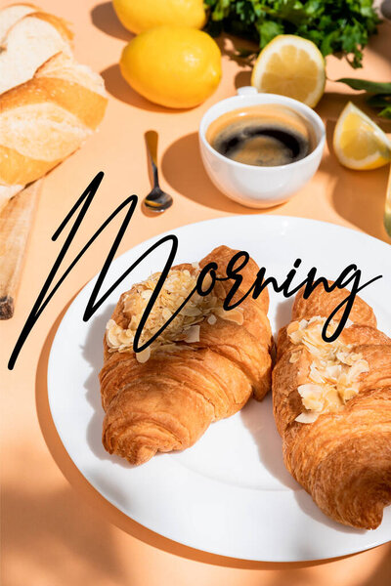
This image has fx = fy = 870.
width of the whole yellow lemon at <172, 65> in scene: 0.064 meters
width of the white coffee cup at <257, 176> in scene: 0.084 meters
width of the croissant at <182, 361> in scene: 0.092 meters
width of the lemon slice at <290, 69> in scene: 0.057 meters
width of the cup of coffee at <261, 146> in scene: 0.089 meters
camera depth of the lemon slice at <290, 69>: 0.698 meters
